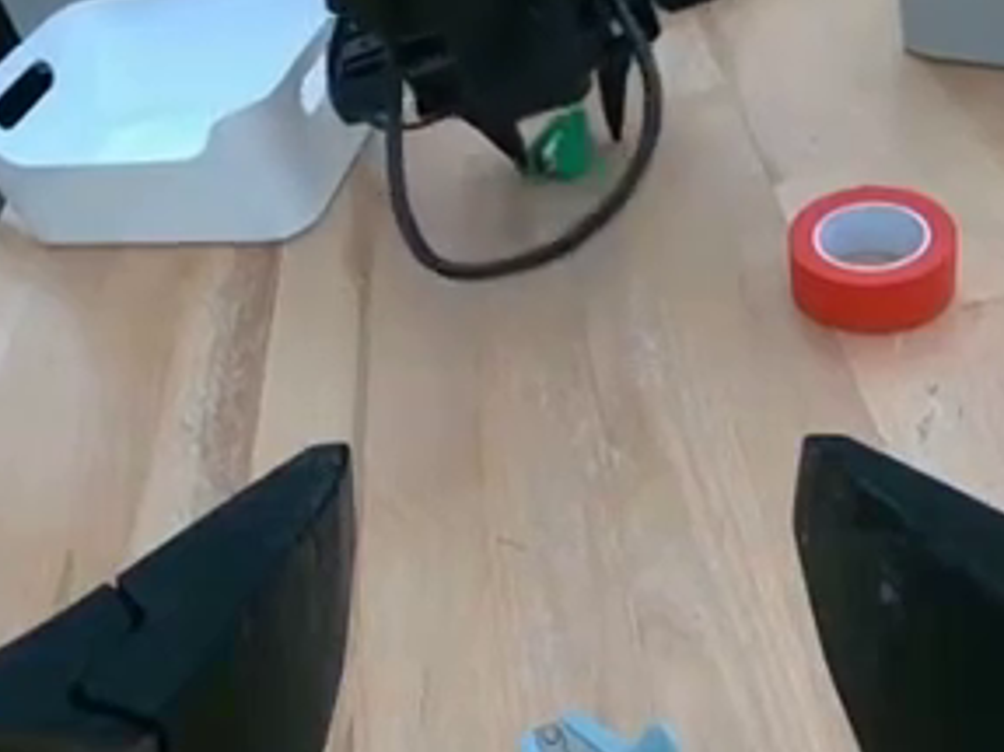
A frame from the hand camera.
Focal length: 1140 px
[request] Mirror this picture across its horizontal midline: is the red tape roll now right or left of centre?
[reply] Right
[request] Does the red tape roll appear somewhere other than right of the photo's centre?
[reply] No
